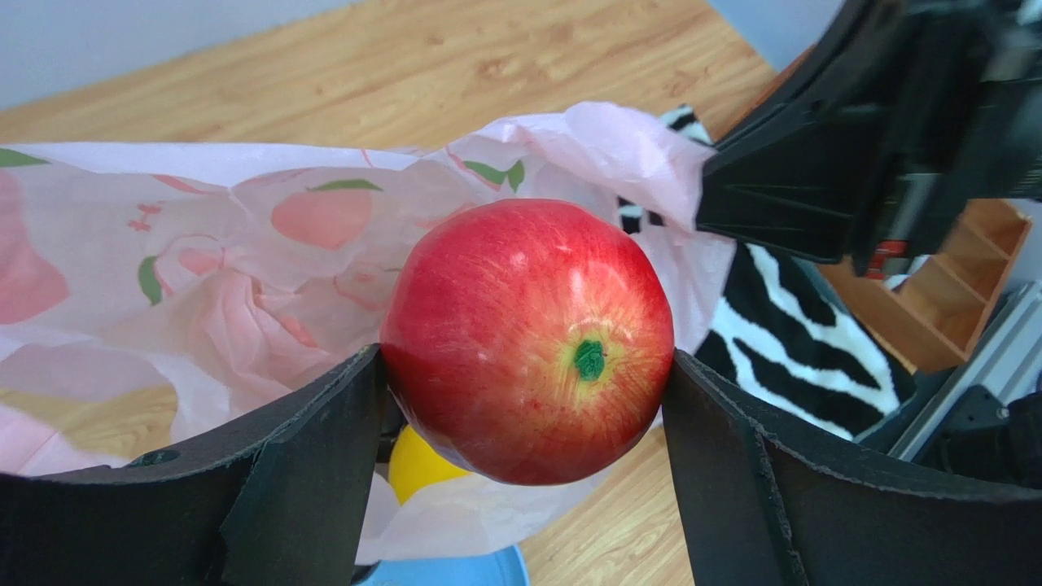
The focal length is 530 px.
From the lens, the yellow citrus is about 32.3 cm away.
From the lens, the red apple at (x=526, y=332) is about 11.3 cm away.
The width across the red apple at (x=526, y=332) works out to 7.0 cm.
